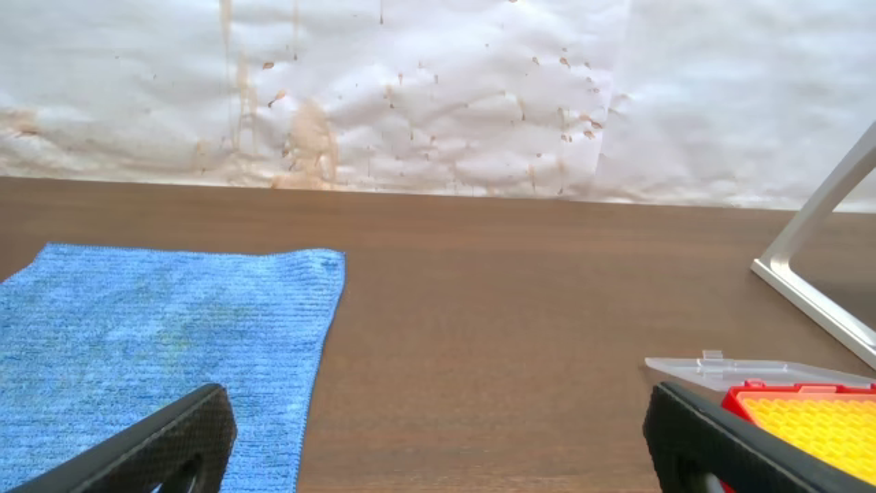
[request] The cloth at (134, 323) is how far from the camera? Answer in a sentence.
[reply] Seen from the camera, the cloth at (134, 323) lies at a depth of 35.9 cm.
[request] What direction, left or right, puts the gripper in line with the cloth at (134, 323)? Answer in a sentence.
[reply] The lateral correction needed for the cloth at (134, 323) is to the left.
